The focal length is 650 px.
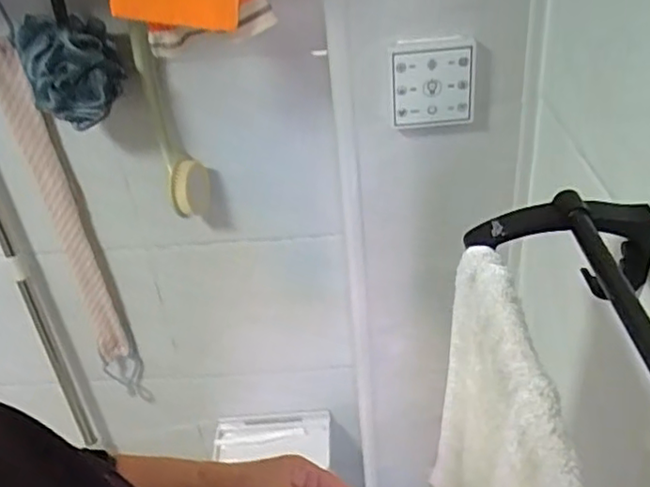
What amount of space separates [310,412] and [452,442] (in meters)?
0.662

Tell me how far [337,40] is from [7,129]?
1.607ft

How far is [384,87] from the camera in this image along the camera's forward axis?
63.5cm

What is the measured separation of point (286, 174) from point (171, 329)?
37.5 centimetres

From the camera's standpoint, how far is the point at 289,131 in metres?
0.893

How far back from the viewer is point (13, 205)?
3.141ft

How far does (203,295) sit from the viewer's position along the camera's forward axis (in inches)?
43.22

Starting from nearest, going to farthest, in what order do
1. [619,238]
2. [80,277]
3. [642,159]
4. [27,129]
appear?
1. [619,238]
2. [642,159]
3. [27,129]
4. [80,277]

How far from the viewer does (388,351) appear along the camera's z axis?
0.841 metres

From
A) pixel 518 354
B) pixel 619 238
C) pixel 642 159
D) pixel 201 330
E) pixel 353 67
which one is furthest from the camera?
pixel 201 330

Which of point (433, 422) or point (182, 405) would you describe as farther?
point (182, 405)

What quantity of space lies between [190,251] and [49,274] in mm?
230

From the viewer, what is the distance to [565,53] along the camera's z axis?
0.625m

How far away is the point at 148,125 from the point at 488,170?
0.458m

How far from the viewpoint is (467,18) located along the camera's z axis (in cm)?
76.0

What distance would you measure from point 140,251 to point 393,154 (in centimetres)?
49.4

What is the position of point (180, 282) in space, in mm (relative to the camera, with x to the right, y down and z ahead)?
(-235, 64, 1058)

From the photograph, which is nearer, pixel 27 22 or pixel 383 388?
pixel 27 22

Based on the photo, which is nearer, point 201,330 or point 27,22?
point 27,22

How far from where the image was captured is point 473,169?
71.2 cm

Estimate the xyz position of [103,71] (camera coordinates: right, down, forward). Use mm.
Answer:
(-262, -203, 756)

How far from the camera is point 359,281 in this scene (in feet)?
2.585

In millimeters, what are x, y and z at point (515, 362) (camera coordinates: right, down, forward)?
(104, 65, 358)
